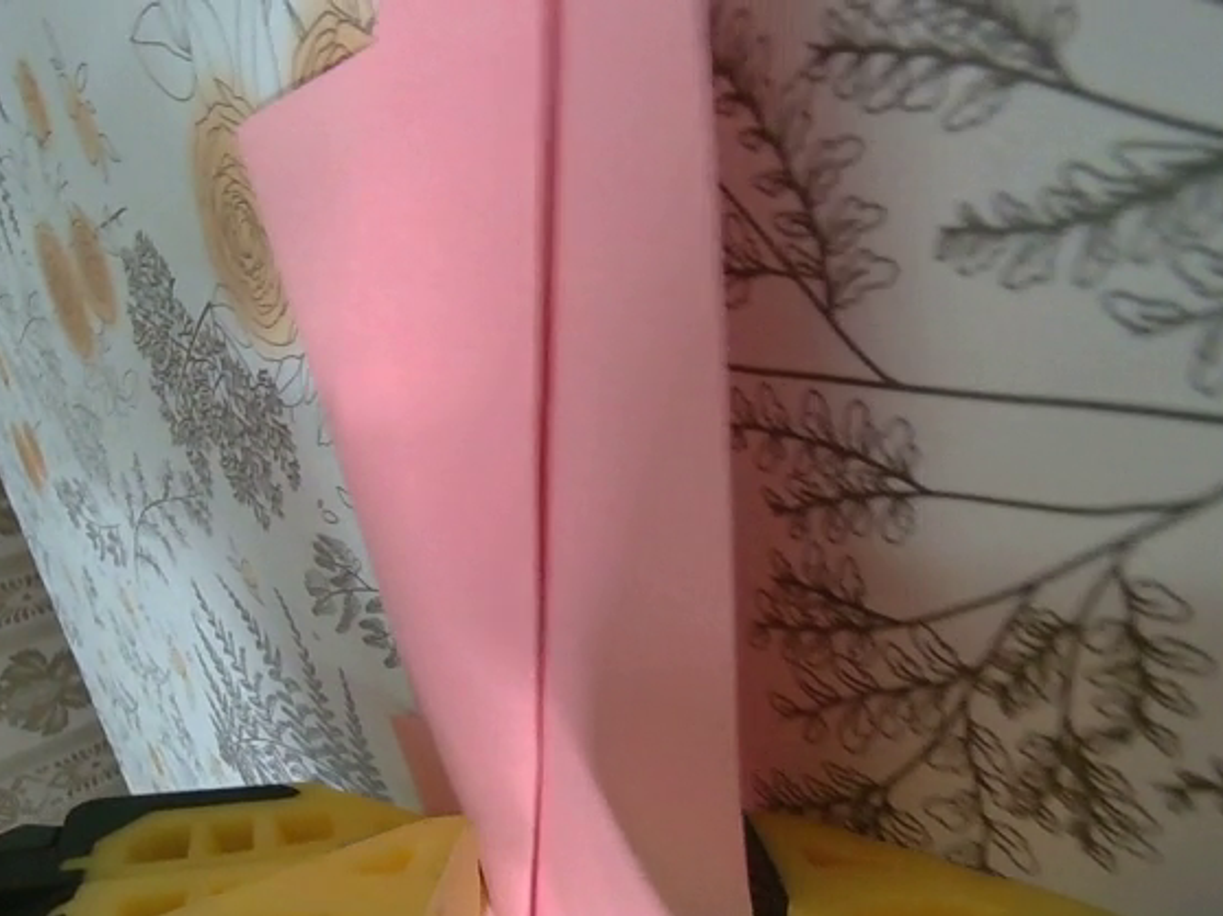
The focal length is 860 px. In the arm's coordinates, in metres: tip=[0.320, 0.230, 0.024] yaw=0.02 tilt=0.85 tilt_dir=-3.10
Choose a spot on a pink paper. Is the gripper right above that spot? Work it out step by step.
Pink paper: at (446, 283)
Spot straight below the gripper: (627, 836)
Offset right in the image ≈ -0.035 m
Offset up in the image ≈ 0.055 m
Image right, in the arm's axes = (cos(yaw), sin(yaw)) = (cos(0.02), sin(0.02)) = (1.000, 0.020)
Image up, in the arm's axes = (-sin(yaw), cos(yaw)) = (-0.020, 1.000)
Move = offset right * image right + offset up * image up = -0.035 * (1.000, 0.020) + 0.055 * (-0.020, 1.000) = (-0.036, 0.054) m
Target = tip + move = (0.320, 0.230) + (-0.036, 0.054) = (0.284, 0.284) m
Distance to move = sqrt((-0.036)^2 + 0.054^2) = 0.065 m
Lined up (within 0.02 m)? 0.065 >= 0.02, so no
